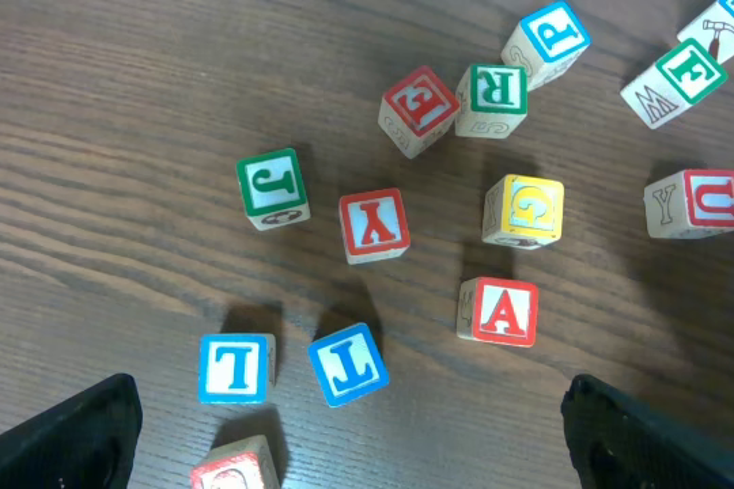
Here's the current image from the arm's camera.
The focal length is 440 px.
- claw alignment to the block at (419, 110): Right: 1.4 inches; up: 1.4 inches.
- approach-axis distance from the gripper tips to the block at (419, 110): 6.3 inches.
